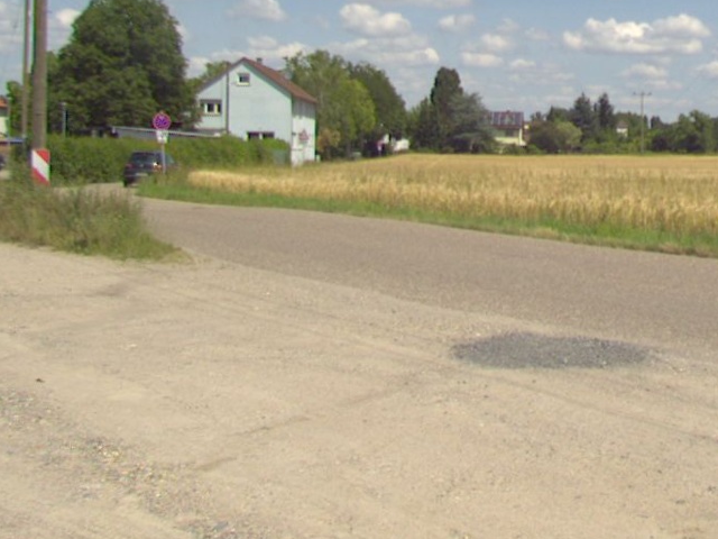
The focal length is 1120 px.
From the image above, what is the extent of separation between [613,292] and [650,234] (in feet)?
20.7

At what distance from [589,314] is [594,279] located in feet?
7.45

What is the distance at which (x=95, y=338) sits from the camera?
30.0 feet

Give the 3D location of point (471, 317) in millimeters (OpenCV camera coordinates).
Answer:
(966, 392, 9517)

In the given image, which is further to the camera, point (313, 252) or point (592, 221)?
point (592, 221)

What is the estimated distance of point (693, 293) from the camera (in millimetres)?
10142

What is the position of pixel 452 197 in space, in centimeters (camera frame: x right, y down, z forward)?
(189, -138, 2222)

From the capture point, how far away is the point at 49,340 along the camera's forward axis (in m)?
9.08

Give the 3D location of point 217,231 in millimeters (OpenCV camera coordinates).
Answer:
(-2176, -616, 18564)

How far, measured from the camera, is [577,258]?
1343 cm

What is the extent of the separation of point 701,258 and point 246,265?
18.5 feet

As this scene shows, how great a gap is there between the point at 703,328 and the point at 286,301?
416 cm

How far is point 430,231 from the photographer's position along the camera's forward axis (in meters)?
18.0

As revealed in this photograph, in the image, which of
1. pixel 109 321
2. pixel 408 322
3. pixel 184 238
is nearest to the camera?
pixel 408 322

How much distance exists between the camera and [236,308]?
10640 mm

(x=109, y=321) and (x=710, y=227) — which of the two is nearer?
(x=109, y=321)

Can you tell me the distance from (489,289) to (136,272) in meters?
4.68

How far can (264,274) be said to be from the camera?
13251 mm

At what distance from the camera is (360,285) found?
11683mm

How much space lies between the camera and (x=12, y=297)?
11.6 meters

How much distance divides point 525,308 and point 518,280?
1.62 meters

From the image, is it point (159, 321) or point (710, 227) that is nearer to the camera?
point (159, 321)

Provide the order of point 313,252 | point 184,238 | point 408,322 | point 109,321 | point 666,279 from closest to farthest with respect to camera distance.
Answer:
1. point 408,322
2. point 109,321
3. point 666,279
4. point 313,252
5. point 184,238
